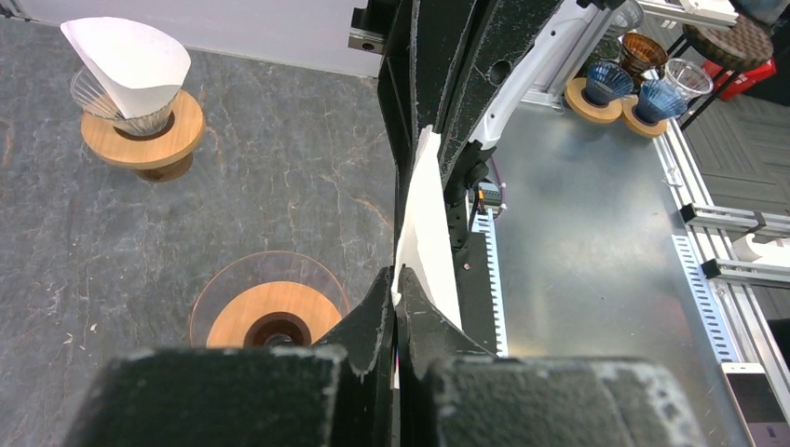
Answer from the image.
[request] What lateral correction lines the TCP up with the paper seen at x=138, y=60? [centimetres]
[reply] 24.3cm to the left, roughly.
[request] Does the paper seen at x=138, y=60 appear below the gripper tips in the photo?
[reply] No.
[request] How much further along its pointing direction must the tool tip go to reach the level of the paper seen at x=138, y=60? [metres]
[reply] Approx. 0.275m.
